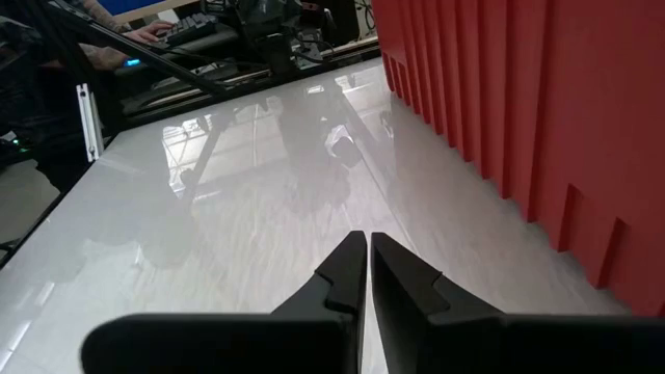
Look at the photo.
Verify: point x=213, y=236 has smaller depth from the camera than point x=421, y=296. Nope.
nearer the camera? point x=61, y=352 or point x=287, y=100 Point x=61, y=352.
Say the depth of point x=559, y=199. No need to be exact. 9 in.
